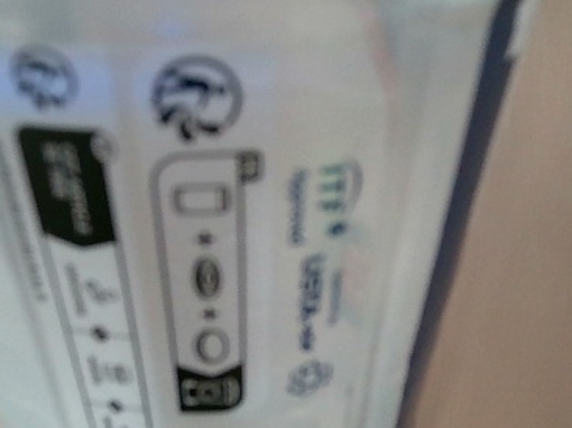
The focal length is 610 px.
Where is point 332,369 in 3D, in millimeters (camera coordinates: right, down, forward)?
(5, 17, 67)

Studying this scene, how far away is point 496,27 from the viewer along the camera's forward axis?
0.208 ft

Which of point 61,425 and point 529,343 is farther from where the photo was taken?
point 529,343

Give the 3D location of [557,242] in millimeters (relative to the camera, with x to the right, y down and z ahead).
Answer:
(134, 14, 301)

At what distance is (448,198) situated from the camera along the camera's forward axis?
0.225 ft

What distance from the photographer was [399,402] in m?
0.080

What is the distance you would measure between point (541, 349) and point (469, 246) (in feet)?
0.191

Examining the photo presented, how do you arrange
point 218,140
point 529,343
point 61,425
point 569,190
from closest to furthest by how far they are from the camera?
1. point 218,140
2. point 61,425
3. point 529,343
4. point 569,190

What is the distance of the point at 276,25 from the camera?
4.8 cm

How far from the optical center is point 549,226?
0.305 metres

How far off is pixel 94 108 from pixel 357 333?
3.6 cm

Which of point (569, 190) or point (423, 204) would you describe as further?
point (569, 190)

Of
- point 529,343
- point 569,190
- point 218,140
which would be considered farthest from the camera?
point 569,190

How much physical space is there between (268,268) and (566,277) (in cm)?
27.5

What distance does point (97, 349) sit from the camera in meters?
0.060

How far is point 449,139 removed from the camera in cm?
6.5

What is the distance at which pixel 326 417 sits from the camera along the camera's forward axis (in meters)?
0.071

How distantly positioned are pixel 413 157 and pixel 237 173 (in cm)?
2.0

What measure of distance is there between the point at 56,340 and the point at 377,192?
1.41 inches

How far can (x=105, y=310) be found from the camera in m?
0.057

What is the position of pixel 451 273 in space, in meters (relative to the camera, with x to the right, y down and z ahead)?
(0.021, 0.008, 0.079)

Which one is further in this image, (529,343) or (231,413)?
(529,343)
